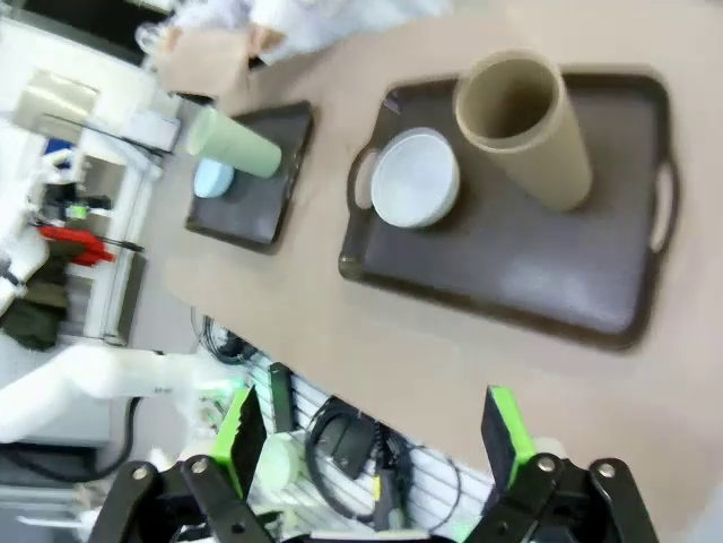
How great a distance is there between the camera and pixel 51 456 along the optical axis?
10.958ft

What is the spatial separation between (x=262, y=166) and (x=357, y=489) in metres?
0.605

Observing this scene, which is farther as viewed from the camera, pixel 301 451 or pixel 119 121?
pixel 119 121

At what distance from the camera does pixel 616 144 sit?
355mm

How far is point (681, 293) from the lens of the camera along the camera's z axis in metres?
0.299

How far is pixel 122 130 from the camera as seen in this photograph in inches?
129.22

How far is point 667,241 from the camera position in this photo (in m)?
0.304

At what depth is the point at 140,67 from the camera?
3240mm

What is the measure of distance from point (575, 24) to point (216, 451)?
556 millimetres

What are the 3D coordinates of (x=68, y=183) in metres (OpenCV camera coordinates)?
(-0.639, -0.208, 0.696)

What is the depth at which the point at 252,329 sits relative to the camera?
2.289 ft

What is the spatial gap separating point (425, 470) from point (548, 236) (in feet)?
1.343

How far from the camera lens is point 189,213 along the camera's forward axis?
3.087 ft

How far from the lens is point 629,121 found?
1.135 feet

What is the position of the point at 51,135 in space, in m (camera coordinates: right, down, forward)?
(-2.909, -1.344, 2.805)

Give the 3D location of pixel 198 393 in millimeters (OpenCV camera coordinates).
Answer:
(-395, 262, 883)

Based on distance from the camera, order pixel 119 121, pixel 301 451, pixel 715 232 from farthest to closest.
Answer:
pixel 119 121 > pixel 301 451 > pixel 715 232

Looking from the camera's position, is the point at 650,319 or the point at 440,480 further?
the point at 440,480

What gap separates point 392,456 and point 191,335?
90.69 inches

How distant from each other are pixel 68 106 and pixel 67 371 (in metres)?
3.610

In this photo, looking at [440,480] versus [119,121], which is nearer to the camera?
[440,480]

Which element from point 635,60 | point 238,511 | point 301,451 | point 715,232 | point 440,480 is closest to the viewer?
point 238,511

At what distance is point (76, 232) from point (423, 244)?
13.204 ft
